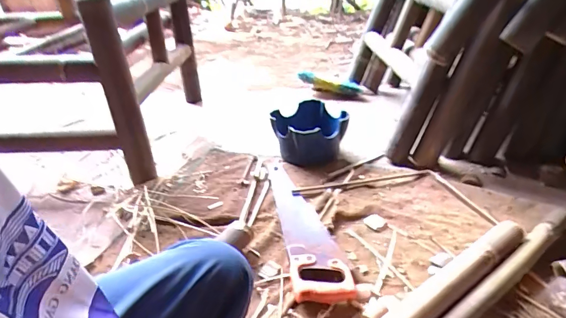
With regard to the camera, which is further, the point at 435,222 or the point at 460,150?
the point at 460,150

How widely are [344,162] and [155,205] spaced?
52.0cm

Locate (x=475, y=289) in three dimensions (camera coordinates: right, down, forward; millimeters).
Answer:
(335, 228, 669)

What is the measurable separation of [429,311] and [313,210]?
1.154ft

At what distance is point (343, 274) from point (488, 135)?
0.616 m

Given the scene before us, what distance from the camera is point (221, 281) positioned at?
43.6 cm

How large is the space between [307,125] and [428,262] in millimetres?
486

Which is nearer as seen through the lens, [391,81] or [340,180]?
[340,180]

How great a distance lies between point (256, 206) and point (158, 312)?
536 mm

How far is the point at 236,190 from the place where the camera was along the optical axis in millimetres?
999

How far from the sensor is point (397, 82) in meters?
1.612

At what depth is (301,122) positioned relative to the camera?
1095 millimetres

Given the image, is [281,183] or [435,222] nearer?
[435,222]

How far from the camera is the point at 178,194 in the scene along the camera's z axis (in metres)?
0.980

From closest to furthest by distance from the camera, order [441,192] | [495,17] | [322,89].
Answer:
[495,17] < [441,192] < [322,89]

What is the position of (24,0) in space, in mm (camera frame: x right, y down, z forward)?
(-1549, -953, 2301)

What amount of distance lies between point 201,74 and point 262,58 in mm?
385

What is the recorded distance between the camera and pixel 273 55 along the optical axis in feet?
7.555

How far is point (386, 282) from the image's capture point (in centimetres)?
74.0

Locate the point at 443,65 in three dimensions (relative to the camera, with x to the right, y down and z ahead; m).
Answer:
(0.385, -0.224, 0.918)

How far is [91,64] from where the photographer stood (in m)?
0.908

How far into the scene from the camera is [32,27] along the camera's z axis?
140.7 cm

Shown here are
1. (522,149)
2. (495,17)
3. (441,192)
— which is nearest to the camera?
(495,17)
